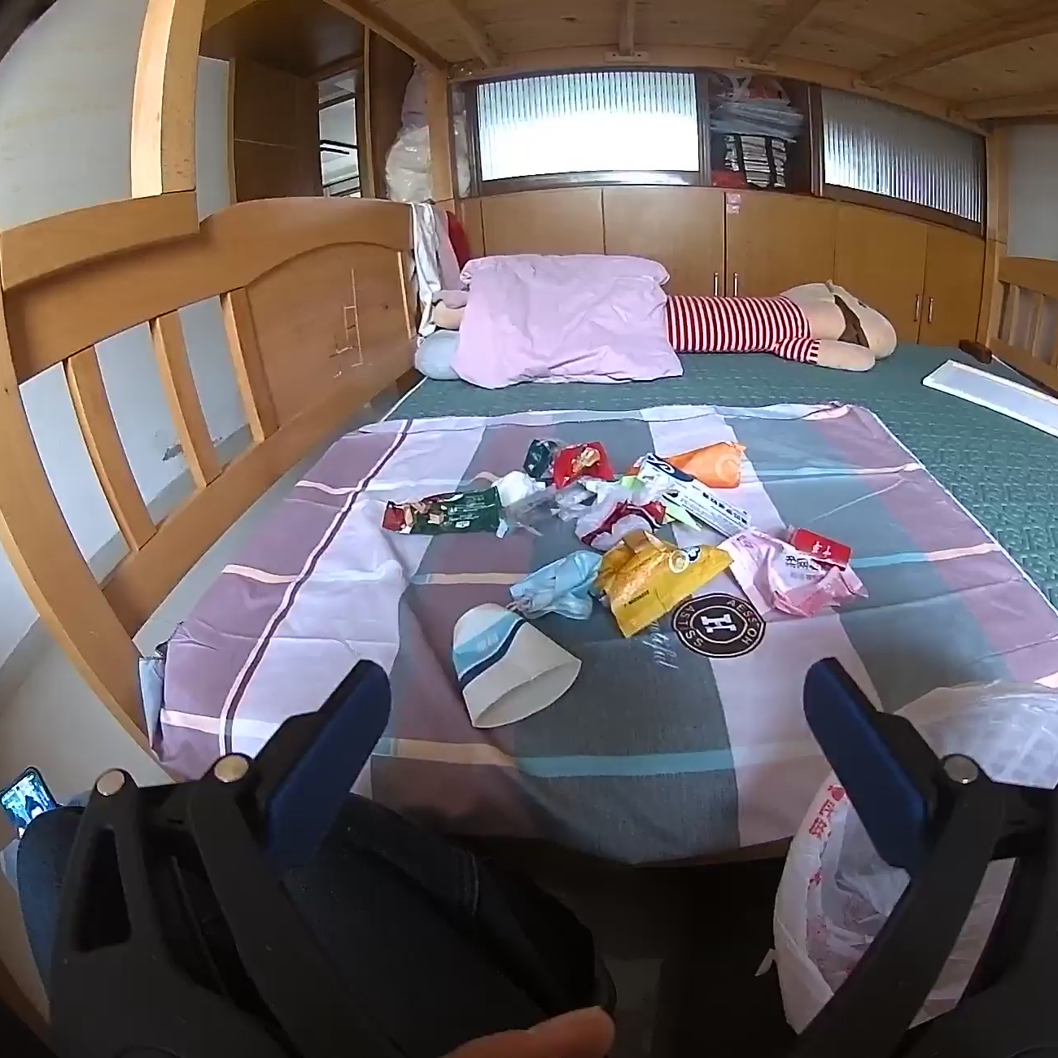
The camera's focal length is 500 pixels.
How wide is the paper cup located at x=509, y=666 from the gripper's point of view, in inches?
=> Approximately 3.1 inches.
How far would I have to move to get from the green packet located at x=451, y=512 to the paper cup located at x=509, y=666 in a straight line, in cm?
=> Approximately 26.2 centimetres.
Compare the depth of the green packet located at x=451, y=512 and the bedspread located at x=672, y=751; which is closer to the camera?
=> The bedspread.
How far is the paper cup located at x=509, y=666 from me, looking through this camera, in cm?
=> Approximately 34.8 centimetres.
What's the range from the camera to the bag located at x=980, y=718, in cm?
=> Approximately 23.9 centimetres.
